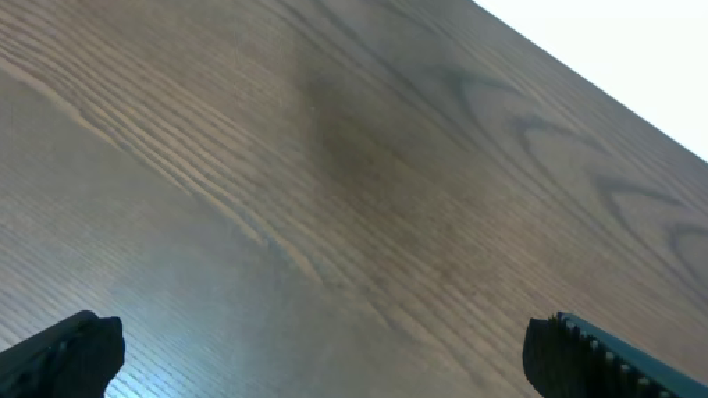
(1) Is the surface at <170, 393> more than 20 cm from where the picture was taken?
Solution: yes
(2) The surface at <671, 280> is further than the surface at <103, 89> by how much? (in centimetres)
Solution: My estimate is 10.0 cm.
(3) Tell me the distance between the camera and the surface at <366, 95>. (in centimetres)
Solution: 45.4 cm.
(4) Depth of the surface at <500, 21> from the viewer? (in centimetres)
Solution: Estimated at 50.9 cm.
